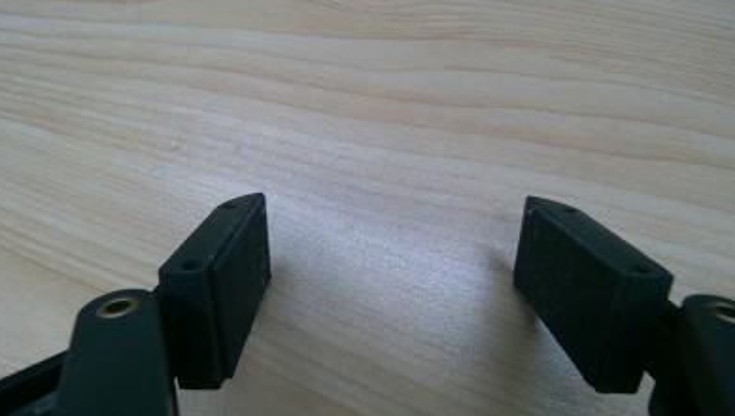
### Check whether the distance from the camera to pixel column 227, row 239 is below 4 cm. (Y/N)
N

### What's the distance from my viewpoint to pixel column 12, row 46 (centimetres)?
Pixel column 12, row 46 sits about 14.2 cm away.

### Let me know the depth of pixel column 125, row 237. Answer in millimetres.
Pixel column 125, row 237 sits about 109 mm away.

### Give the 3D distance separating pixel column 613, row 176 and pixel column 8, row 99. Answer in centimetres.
I get 19.1 cm.

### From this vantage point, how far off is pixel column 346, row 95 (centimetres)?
Pixel column 346, row 95 sits about 13.4 cm away.

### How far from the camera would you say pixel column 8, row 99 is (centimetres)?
Pixel column 8, row 99 sits about 13.1 cm away.

